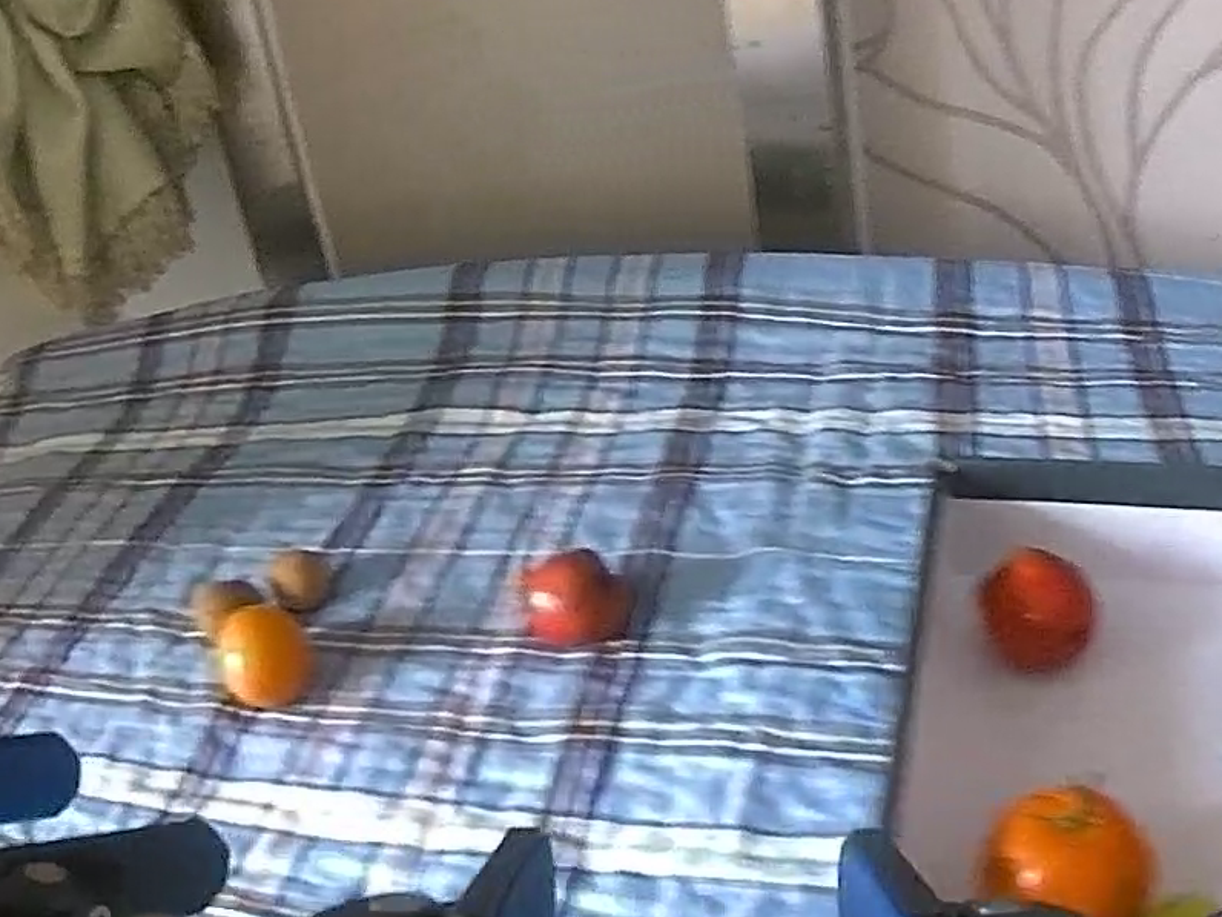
> Laying a cloth over one half of the frame, left or right, which half leaves the red fruit at pixel (1038, 599) covered?
Right.
> In an unaltered print of this photo, which half, right or left, should you tell a friend to check for the red fruit at pixel (1038, 599)?
Right.
